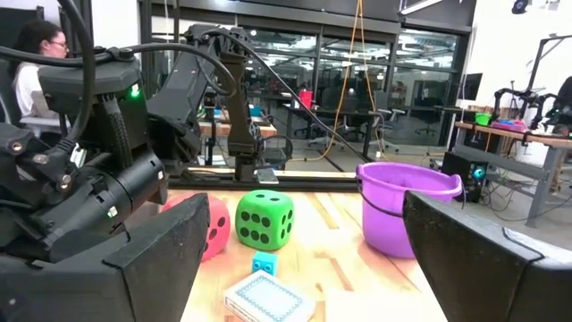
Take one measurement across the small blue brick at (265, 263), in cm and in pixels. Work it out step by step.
Real size ≈ 3.3 cm
Opposite edges: (252, 261), (276, 265)
Apparent size = √((276 - 252)² + (265 - 261)²) = 24 px
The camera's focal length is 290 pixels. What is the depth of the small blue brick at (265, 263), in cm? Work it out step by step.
Depth = focal length × real size / apparent size = 290 × 3.3 / 24 = 39.9 cm
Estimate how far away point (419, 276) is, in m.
0.44
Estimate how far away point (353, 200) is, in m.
0.72
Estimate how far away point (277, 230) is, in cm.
46.2
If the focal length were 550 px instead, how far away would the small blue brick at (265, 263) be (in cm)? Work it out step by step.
Depth = focal length × real size / apparent size = 550 × 3.3 / 24 = 75.6 cm
